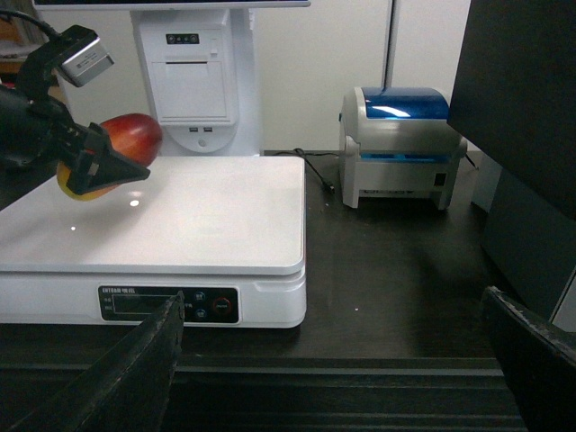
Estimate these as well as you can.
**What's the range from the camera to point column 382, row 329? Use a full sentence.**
Point column 382, row 329 appears at a camera distance of 37.5 centimeters.

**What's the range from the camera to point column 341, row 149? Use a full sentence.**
Point column 341, row 149 appears at a camera distance of 61.7 centimeters.

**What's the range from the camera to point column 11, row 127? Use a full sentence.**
Point column 11, row 127 appears at a camera distance of 26.8 centimeters.

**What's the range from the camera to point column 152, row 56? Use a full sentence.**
Point column 152, row 56 appears at a camera distance of 53.7 centimeters.

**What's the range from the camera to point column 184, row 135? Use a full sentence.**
Point column 184, row 135 appears at a camera distance of 61.9 centimeters.

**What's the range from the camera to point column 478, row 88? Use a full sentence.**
Point column 478, row 88 appears at a camera distance of 39.8 centimeters.

